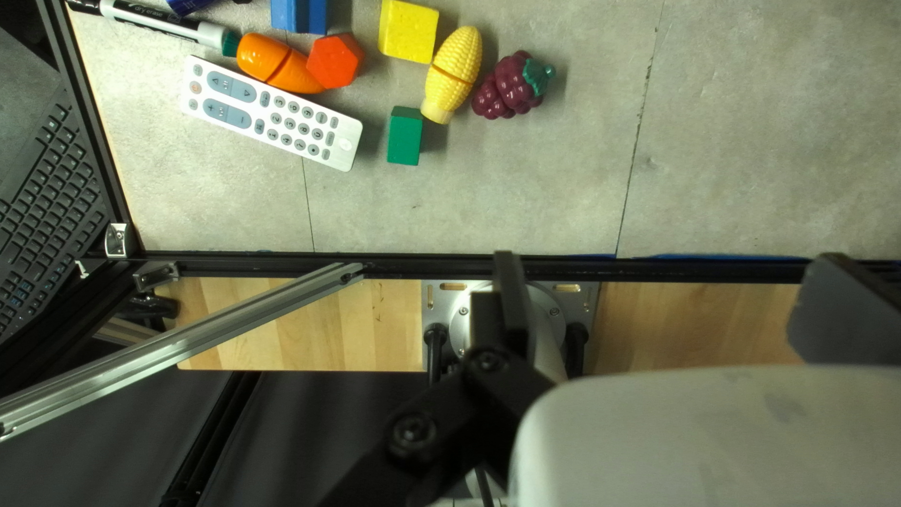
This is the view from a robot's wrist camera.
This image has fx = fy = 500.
**Question:** To wedge a folded napkin into the gap between the yellow block @ (408, 21) and the remote, which side of the remote should it go against, from the camera's view: left or right?
[1] right [2] left
**Answer:** [1] right

**Question:** If someone pokes the right side of the remote from the camera's perspective, does it slide closer or farther with respect to the yellow block @ (408, 21)?
[1] closer [2] farther
**Answer:** [2] farther

